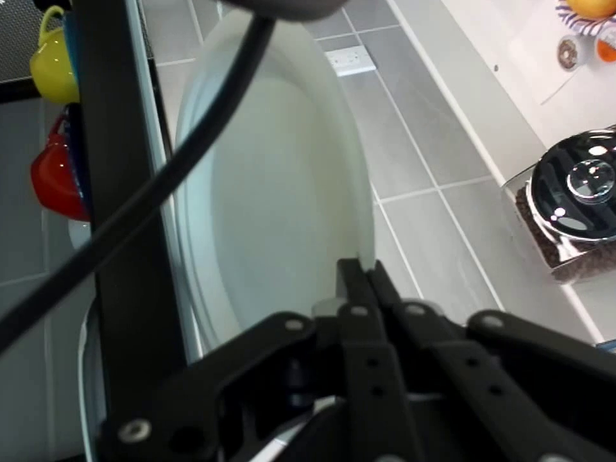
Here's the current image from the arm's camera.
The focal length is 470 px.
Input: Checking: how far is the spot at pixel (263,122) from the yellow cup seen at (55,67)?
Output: 40.1 centimetres
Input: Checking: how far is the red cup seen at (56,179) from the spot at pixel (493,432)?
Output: 45.2 centimetres
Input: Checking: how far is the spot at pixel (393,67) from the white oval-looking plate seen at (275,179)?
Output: 77.6 centimetres
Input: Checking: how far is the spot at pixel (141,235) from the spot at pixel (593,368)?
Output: 28.1 centimetres
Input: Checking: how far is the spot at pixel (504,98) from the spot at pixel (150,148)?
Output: 72.7 centimetres
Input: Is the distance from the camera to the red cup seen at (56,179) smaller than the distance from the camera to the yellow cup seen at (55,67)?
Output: Yes
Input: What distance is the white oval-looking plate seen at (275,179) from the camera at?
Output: 23.3 centimetres
